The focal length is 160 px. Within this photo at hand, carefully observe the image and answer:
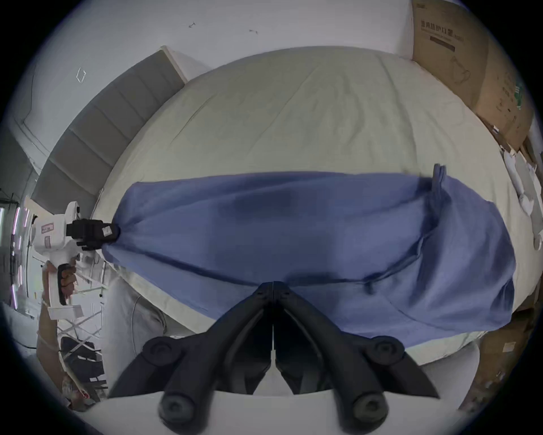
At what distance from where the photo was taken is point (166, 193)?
0.744ft

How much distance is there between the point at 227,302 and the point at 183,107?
0.60 meters

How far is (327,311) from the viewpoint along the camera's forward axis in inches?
4.54

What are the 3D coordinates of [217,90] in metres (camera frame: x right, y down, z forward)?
(-0.174, -0.408, 0.392)

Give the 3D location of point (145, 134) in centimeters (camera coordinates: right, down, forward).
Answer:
(-50.4, -33.1, 45.5)

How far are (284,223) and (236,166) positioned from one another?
108 mm

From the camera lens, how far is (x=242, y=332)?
0.06 m

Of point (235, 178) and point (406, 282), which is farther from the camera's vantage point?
point (235, 178)

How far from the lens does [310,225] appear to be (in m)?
0.15

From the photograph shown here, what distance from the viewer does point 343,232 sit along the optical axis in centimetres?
14.1

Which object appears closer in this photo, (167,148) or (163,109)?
(167,148)

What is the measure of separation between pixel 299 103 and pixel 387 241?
25.7cm

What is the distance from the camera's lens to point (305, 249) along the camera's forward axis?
0.15m

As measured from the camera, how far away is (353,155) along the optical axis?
0.546 ft

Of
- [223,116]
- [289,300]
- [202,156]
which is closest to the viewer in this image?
[289,300]

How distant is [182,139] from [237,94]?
7.07 inches

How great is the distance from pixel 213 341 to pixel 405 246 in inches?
6.52

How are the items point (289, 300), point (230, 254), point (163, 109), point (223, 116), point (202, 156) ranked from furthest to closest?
point (163, 109) → point (223, 116) → point (202, 156) → point (230, 254) → point (289, 300)

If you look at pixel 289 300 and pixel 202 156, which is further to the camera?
pixel 202 156

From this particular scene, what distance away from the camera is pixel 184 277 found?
6.74 inches

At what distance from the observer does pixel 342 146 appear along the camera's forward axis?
0.577 feet

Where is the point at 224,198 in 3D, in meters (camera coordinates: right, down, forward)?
(-0.058, -0.025, 0.193)

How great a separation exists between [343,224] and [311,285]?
0.211 ft
